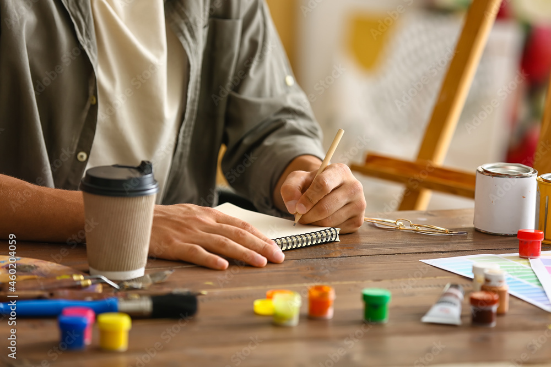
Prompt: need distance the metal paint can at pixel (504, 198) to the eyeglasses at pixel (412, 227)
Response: approximately 0.4 ft

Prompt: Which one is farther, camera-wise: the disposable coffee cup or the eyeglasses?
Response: the eyeglasses

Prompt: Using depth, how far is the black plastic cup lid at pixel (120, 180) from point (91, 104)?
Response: approximately 1.6 ft

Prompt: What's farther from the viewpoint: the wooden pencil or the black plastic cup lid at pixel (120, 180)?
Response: the wooden pencil

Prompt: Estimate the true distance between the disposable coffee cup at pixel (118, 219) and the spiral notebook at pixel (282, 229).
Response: approximately 0.9 ft

